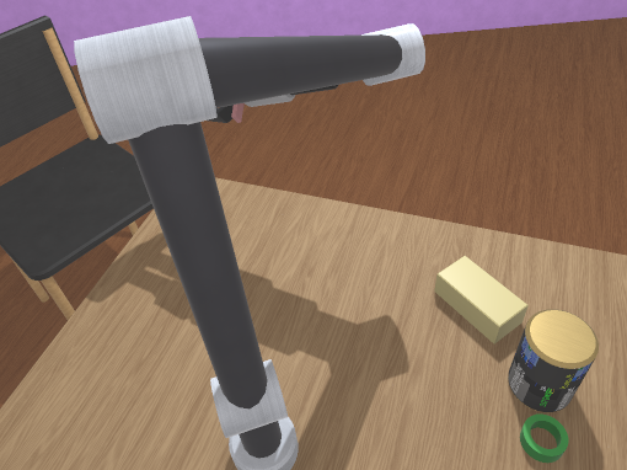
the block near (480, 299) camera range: 71.4 cm.
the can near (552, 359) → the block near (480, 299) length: 14.9 cm.
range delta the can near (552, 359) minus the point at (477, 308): -13.0 cm.
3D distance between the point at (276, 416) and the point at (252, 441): 6.1 cm.
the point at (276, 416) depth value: 52.8 cm.
